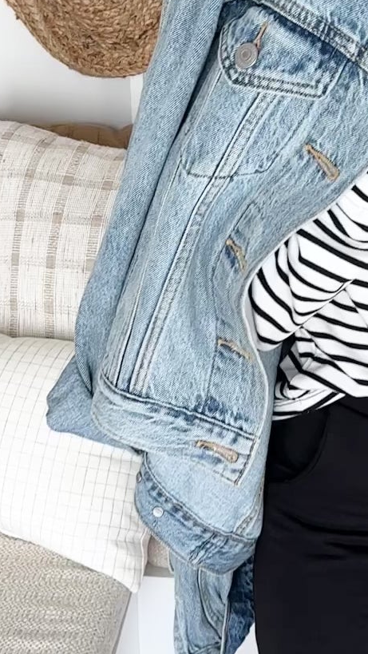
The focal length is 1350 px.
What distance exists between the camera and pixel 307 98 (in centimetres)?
87

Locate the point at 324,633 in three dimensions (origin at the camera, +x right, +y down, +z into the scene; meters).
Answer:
(0.11, 0.24, 1.06)

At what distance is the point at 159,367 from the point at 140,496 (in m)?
0.21

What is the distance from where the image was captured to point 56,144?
175 centimetres

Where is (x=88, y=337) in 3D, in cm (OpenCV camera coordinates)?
(-8, 1, 109)

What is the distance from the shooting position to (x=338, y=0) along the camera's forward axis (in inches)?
33.8

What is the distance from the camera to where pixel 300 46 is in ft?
2.84

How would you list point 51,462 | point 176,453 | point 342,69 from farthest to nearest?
point 51,462, point 176,453, point 342,69

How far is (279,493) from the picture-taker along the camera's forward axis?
109 centimetres

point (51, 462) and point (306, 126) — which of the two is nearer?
point (306, 126)

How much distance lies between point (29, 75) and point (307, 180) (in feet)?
3.67

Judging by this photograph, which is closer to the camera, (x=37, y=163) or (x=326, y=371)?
(x=326, y=371)

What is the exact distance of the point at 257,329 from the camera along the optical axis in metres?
1.02

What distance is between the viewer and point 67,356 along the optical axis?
1551mm

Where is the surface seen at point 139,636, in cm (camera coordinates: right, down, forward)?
(-5, 36, 157)

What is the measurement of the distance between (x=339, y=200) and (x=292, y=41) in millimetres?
111

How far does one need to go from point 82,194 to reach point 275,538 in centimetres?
71

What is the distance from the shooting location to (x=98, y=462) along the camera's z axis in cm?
148

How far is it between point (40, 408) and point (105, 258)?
0.47 metres

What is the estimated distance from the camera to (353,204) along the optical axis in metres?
0.90

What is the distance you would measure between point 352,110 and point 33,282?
879mm

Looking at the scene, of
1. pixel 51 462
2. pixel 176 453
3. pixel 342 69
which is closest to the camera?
pixel 342 69

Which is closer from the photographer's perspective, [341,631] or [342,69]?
[342,69]
